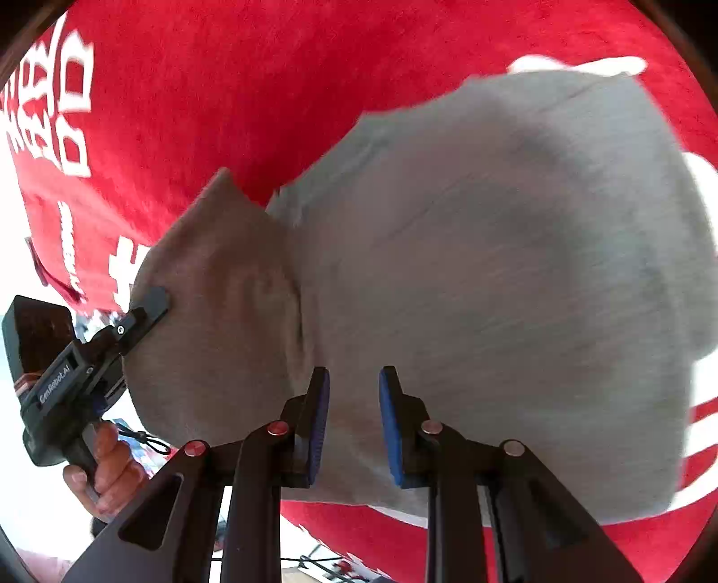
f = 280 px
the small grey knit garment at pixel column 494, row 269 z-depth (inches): 5.1
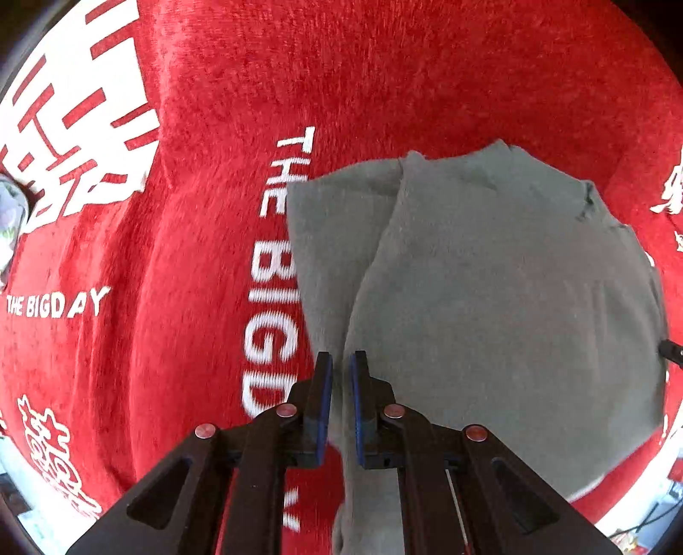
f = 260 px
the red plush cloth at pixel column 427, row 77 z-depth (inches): 5.4
